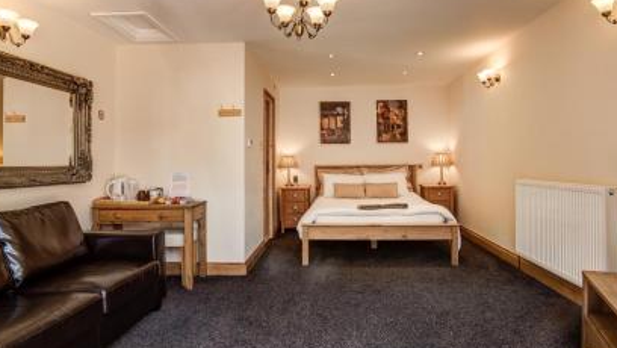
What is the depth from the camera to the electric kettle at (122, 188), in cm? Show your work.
Opposite edges: (105, 188), (138, 188)
Real size across the line of sight ≈ 33.1 cm
Size in pixels = 138 - 105 = 33 px
Focal length ≈ 380 px
Depth = focal length * real size / size in pixels = 380 * 33.1 / 33 = 381.2 cm
